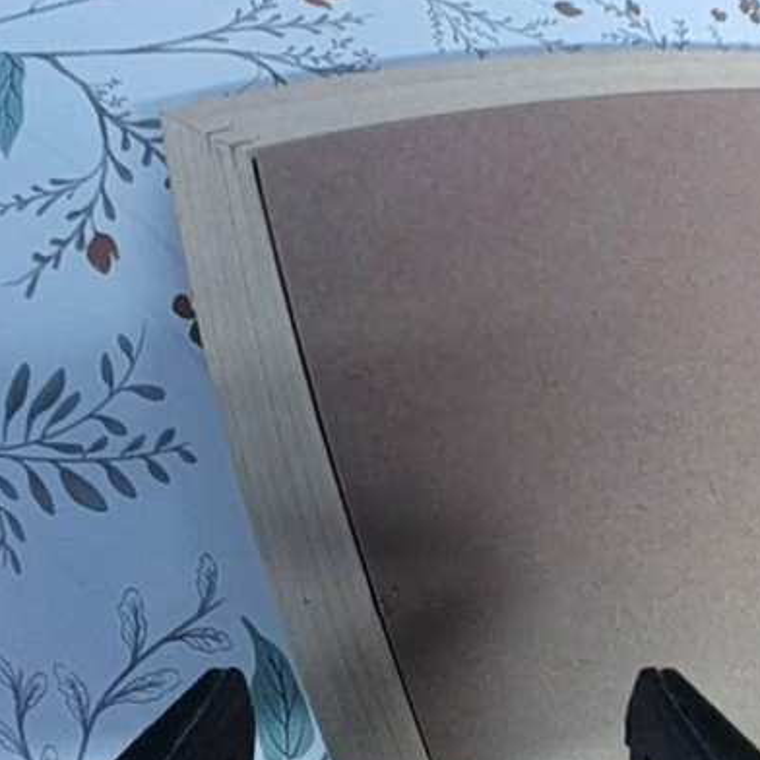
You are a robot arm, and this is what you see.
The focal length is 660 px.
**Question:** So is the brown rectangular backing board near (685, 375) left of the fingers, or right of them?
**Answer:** right

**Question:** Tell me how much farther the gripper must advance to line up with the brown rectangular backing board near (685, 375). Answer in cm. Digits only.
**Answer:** 8.3

